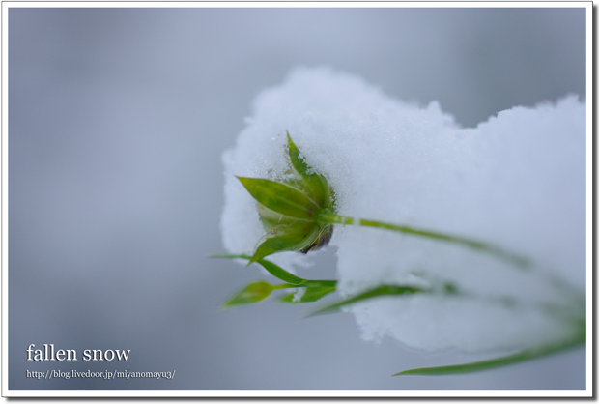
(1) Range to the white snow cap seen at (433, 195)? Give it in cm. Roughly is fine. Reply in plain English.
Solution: I'd estimate 6 centimeters.
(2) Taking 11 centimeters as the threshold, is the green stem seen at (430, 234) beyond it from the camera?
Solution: Nope
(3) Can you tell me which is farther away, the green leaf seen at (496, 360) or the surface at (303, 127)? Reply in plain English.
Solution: The surface at (303, 127), I'd say.
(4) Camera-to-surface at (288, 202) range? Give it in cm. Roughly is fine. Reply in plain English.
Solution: 7 centimeters.
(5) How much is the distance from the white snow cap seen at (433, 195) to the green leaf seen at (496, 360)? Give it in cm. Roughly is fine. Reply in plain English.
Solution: They're about 2 centimeters apart.
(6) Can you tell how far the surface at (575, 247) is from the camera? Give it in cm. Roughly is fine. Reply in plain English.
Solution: I'd estimate 5 centimeters.
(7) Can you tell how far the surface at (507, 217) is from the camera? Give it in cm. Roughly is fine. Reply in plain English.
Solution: The depth is 5 centimeters.
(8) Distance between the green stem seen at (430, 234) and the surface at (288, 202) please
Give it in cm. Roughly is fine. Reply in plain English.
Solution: Around 2 centimeters, point to point.
